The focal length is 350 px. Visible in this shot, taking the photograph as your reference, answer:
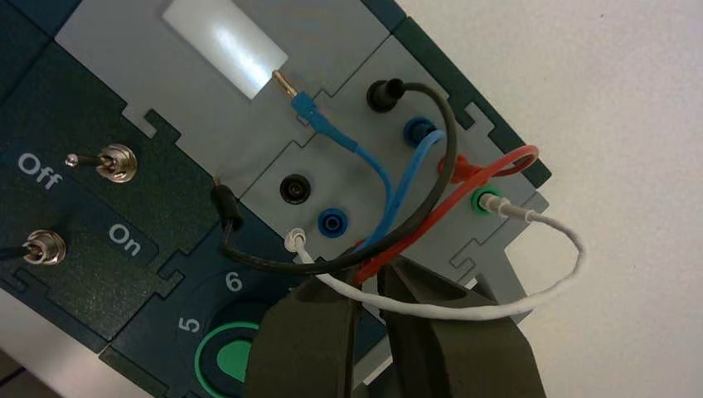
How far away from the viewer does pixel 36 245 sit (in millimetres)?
154

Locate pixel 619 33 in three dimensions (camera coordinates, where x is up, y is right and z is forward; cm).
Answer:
(11.2, 18.3, 23.4)

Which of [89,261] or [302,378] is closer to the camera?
[302,378]

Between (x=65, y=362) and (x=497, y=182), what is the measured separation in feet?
1.09

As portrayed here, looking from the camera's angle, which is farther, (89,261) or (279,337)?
(89,261)

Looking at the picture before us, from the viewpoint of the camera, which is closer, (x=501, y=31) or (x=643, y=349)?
(x=501, y=31)

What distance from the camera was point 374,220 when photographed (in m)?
0.16

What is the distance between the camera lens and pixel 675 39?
0.24 meters

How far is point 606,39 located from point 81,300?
0.35 m

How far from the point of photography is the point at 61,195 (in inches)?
6.14

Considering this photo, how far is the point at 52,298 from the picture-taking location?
6.54 inches

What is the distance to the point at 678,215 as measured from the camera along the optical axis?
0.865 ft

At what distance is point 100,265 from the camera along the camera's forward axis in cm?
16.4

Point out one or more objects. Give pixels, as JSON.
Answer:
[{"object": "red wire", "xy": [448, 206]}, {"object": "white wire", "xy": [465, 313]}]

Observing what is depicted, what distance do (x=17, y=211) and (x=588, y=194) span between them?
13.39 inches

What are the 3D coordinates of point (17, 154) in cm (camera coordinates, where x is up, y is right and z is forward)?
(2.0, -14.2, 15.1)

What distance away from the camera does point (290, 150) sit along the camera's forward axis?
15.6 centimetres

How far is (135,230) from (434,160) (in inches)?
5.53
